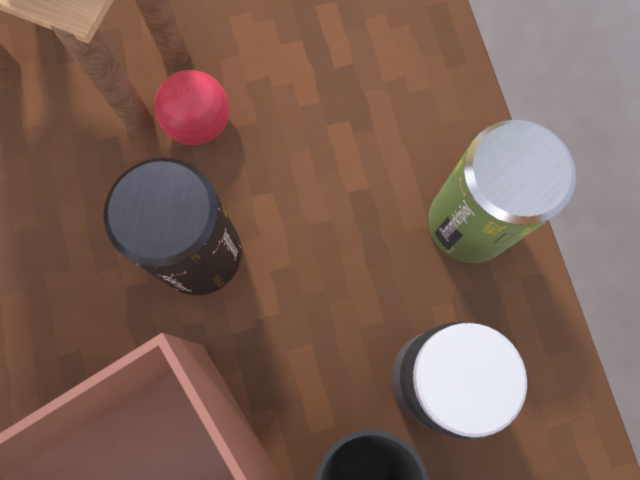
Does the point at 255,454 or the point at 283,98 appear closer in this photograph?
the point at 255,454

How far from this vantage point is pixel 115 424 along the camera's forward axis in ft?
1.371

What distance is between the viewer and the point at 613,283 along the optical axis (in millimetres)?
885

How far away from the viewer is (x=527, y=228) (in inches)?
13.61

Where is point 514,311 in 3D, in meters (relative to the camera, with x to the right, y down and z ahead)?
(0.148, 0.055, 0.443)

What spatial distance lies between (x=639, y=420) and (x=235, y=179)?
2.603 feet

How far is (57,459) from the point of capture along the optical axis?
0.412 m

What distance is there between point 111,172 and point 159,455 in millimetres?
221

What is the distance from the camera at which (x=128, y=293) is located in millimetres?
443

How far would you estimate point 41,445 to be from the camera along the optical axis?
38.0cm

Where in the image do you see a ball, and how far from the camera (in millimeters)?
[191,107], 422 millimeters

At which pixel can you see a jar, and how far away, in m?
(460, 380), 0.334 m

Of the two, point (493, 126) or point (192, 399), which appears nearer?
point (192, 399)

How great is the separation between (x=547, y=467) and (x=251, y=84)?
0.374m

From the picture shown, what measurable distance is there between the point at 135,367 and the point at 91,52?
0.635ft

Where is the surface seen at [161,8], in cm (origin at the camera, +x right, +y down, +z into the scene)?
(-11.4, -16.7, 41.8)

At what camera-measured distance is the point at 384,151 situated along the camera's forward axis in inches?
18.60

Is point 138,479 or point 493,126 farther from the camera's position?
point 138,479

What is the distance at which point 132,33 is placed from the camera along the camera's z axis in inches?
19.52
